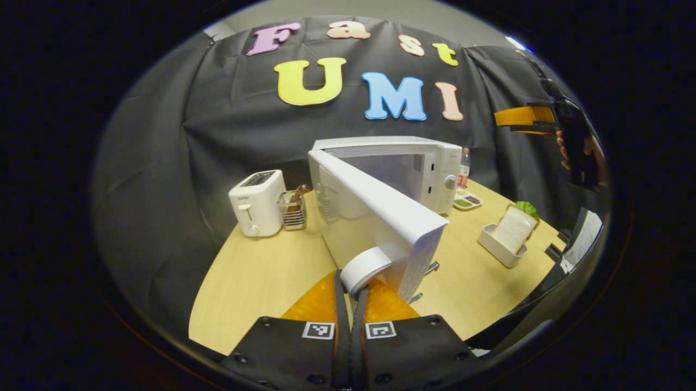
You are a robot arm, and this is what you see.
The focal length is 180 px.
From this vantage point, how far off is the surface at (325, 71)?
The camera is 0.606 m from the surface at (325, 71).
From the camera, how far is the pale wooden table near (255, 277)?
0.331 m from the camera.
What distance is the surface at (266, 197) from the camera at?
The camera is 0.444 m from the surface at (266, 197).
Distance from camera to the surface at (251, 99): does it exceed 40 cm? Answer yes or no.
Yes
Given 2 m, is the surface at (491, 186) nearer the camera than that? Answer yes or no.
Yes
